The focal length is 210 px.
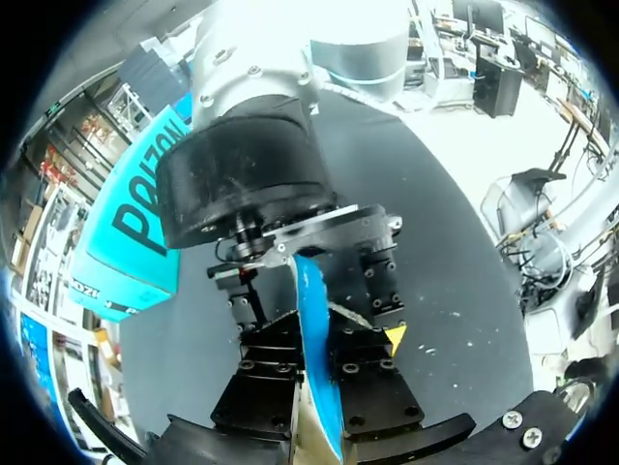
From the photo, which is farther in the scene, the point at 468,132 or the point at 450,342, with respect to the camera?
the point at 468,132

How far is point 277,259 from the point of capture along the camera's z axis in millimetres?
115

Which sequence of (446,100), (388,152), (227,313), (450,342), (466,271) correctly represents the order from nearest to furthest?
(450,342)
(466,271)
(227,313)
(388,152)
(446,100)

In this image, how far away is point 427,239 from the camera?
0.173 meters

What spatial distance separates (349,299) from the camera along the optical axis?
0.170 meters

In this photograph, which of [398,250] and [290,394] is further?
[398,250]

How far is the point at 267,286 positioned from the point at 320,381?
0.130 metres

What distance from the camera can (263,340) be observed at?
8.4 centimetres

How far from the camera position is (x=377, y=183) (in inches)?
8.52

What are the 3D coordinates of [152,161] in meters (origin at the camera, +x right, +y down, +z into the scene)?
(-0.295, -0.139, 0.263)

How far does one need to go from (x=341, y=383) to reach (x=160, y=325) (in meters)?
0.293

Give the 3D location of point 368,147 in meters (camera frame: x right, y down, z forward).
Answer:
(0.070, -0.119, 0.246)

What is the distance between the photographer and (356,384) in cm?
6.0

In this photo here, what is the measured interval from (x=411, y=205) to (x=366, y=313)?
0.116 metres

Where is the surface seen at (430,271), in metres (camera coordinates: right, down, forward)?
(0.103, 0.030, 0.160)

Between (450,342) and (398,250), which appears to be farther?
(398,250)

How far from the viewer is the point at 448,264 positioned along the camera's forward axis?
0.516 feet

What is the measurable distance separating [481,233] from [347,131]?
0.227m

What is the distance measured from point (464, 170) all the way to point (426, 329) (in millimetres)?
1304

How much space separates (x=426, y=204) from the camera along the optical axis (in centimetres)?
18.9

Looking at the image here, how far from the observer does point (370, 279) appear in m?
0.116

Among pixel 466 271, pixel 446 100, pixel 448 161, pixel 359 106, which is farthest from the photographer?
pixel 446 100

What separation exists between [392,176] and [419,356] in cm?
18.6
